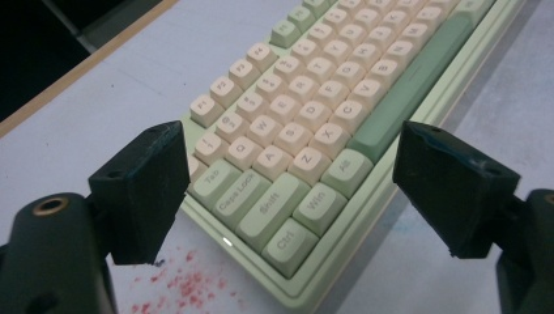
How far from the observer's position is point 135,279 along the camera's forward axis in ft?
0.563

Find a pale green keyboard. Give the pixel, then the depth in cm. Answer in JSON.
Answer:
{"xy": [340, 123], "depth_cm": 15.8}

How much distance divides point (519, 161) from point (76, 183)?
0.311 m

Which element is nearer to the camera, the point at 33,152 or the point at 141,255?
the point at 141,255

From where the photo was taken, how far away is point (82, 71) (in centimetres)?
39.9

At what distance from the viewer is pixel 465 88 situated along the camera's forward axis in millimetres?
173

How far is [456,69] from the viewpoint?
16.4 cm

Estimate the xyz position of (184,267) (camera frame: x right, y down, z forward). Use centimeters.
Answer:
(-5.5, 6.5, 16.7)

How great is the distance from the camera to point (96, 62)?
0.403m

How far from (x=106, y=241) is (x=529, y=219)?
0.101m

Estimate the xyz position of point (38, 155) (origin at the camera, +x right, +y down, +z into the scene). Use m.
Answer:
(-0.240, -0.002, 0.283)

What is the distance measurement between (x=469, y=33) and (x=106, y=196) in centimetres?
21.5

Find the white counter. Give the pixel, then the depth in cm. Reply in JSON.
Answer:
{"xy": [131, 79], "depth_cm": 31.6}

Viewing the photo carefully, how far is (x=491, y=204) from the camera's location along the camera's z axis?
0.232 feet

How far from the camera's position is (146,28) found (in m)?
0.384

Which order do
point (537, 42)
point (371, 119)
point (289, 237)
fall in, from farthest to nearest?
point (537, 42) > point (371, 119) > point (289, 237)

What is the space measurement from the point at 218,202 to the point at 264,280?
46 mm

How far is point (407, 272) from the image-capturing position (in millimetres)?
132

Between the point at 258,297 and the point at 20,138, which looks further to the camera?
the point at 20,138
